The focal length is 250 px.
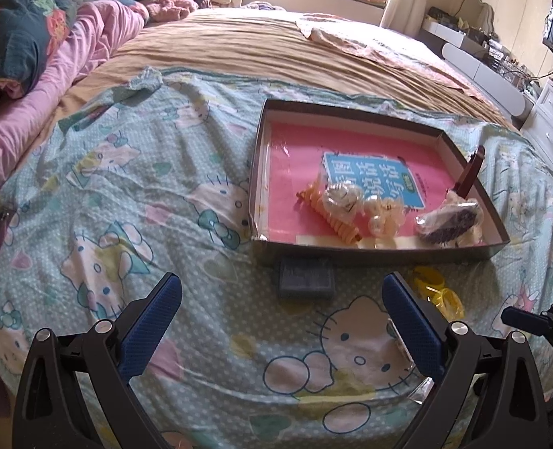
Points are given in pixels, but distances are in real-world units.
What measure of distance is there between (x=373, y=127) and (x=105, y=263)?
1.257 feet

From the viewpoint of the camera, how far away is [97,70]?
48.1 centimetres

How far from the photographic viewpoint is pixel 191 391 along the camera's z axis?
14.0cm

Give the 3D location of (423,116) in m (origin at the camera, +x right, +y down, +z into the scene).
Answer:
(0.306, -0.220, 0.414)

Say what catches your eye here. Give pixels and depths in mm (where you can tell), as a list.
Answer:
- shallow brown box [258, 169]
- clear bag [439, 291]
- tan blanket [280, 49]: 574 mm
- floral pillow [19, 45]
- orange spiral hair tie [335, 217]
- small dark blue box [307, 279]: 179 mm

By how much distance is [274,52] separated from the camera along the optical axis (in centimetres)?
54.6

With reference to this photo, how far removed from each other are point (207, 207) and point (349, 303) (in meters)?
0.15

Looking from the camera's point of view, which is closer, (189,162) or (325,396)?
(325,396)

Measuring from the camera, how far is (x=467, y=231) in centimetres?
21.5

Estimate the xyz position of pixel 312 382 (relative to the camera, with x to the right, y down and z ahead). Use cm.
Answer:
(2.5, 11.5, 15.2)

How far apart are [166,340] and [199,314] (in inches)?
1.37

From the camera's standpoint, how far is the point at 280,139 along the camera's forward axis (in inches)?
12.22

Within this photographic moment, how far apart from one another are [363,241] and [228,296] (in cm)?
13.4

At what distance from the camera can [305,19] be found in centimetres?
95.5

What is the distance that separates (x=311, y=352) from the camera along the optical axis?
16.5 centimetres

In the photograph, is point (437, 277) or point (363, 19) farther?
point (363, 19)

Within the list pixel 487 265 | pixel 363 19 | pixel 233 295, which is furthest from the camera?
pixel 363 19

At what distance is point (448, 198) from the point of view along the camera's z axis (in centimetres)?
24.5
